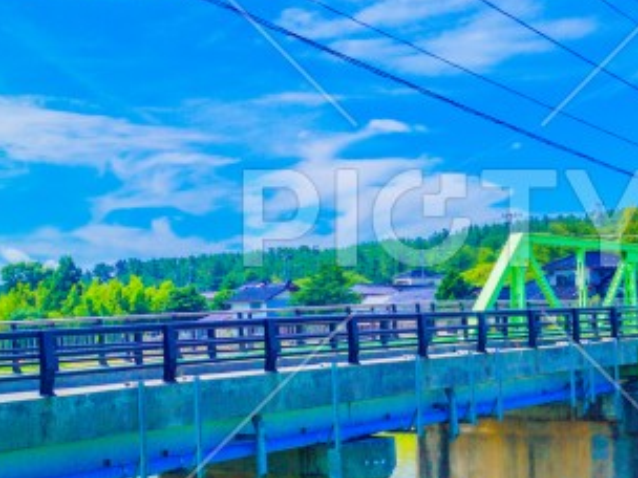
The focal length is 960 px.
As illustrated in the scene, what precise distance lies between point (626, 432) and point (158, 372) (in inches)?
481

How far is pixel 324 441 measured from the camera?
14907 mm

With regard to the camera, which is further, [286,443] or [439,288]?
[439,288]

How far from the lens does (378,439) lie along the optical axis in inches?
607

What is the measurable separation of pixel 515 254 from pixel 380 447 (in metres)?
12.1

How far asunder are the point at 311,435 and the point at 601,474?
998 cm

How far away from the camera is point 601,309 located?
71.4ft

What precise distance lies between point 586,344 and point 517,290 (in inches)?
212

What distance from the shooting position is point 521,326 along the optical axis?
69.7ft

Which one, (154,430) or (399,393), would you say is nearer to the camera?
(154,430)

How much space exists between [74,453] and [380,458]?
5.08 metres

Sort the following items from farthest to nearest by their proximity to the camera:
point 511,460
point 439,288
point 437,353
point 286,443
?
1. point 439,288
2. point 511,460
3. point 437,353
4. point 286,443

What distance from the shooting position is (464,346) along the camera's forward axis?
20735mm

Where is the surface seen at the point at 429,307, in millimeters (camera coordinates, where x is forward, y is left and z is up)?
(26296, -3036, -1886)

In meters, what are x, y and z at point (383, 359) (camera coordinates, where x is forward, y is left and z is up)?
(17.41, -1.17, -2.18)

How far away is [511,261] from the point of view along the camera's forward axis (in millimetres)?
25982

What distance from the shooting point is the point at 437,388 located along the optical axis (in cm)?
1715

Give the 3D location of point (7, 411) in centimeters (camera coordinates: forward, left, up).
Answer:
(1088, 329, -185)

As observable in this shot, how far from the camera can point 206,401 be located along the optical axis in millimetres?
13065

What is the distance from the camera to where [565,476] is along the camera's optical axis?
22.3 m

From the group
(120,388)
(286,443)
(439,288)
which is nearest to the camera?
(120,388)

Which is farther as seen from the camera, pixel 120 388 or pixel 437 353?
pixel 437 353

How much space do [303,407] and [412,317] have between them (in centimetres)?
327
